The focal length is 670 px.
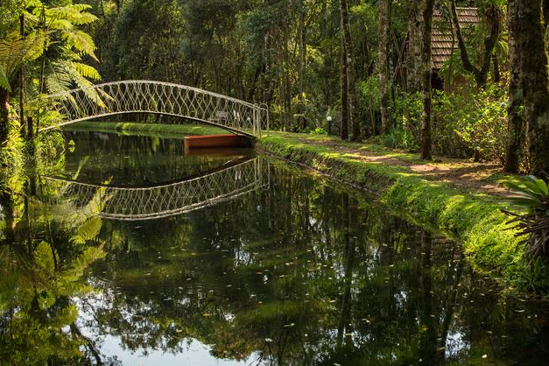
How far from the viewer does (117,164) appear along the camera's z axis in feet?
85.0

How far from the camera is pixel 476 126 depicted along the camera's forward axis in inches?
613

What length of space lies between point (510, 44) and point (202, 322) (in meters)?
8.18

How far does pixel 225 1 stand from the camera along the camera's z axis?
3550 centimetres

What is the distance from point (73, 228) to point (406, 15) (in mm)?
16695

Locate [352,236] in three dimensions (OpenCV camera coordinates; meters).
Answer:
(1.32, 0.91, 11.23)

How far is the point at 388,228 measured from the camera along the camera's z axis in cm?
1171

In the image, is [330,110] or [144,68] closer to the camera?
[330,110]

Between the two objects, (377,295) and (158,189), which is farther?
(158,189)

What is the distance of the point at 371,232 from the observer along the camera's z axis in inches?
452

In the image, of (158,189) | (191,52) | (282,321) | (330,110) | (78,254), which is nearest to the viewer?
(282,321)

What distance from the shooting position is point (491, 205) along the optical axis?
989 centimetres

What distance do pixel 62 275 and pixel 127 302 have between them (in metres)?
1.72

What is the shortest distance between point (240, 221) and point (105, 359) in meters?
7.23

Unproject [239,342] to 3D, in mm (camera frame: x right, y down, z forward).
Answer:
(-344, 1581, 6596)

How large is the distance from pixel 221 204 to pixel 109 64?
36287 millimetres

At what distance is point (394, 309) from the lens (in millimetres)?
7369

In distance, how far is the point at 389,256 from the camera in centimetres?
977

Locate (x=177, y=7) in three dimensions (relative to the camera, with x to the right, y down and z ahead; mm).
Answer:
(-6092, -11055, 42644)

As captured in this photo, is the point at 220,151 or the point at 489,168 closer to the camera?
the point at 489,168

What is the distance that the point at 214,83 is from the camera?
145 feet

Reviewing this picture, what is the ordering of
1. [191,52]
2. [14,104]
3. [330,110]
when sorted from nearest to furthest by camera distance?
[14,104], [330,110], [191,52]

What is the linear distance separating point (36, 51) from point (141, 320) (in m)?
17.1
